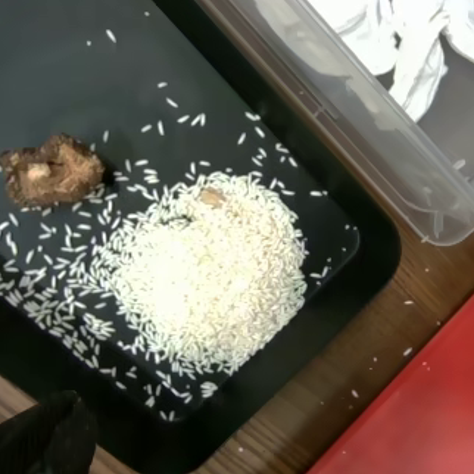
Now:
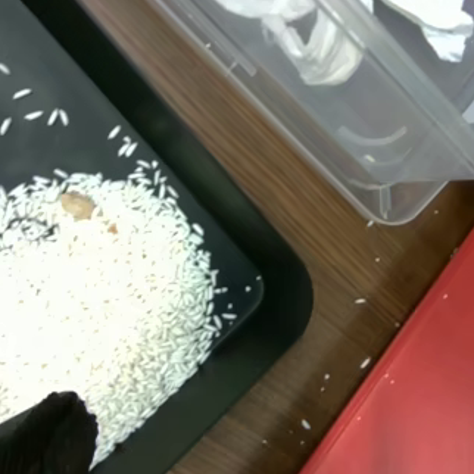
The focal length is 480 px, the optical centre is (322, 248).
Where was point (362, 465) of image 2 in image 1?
[397, 429]
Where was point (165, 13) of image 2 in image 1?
[268, 68]
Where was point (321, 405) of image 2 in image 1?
[369, 380]
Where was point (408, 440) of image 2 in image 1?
[437, 415]
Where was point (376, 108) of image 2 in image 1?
[438, 145]
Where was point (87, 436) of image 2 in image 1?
on the gripper
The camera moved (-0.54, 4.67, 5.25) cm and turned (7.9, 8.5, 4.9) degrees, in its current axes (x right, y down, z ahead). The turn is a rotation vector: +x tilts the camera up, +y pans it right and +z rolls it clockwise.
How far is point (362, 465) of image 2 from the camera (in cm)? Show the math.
In image 1: (397, 429)
Lens distortion: small
Corrected for the turn = (397, 429) rotated by (-7.9, -8.5, -4.9) degrees = (346, 501)
Shift in y = 501 − 465 = 36 px
Pixels from centre = 501 − 248 = 253 px
Depth = (focal length × move down − pixels from centre × move ahead) ÷ shift = (480 × 4.67 − 253 × 5.25) ÷ 36 = (2241.6 − 1328.25) ÷ 36 = 913.35 ÷ 36 = 25.4 cm
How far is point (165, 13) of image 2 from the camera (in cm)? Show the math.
In image 1: (268, 68)
Lens distortion: small
Corrected for the turn = (268, 68) rotated by (-7.9, -8.5, -4.9) degrees = (185, 144)
Shift in y = 144 − 13 = 131 px
Pixels from centre = 144 − 248 = -104 px
Depth = (focal length × move down − pixels from centre × move ahead) ÷ shift = (480 × 4.67 − (-104) × 5.25) ÷ 131 = (2241.6 − (-546)) ÷ 131 = 2787.6 ÷ 131 = 21.3 cm
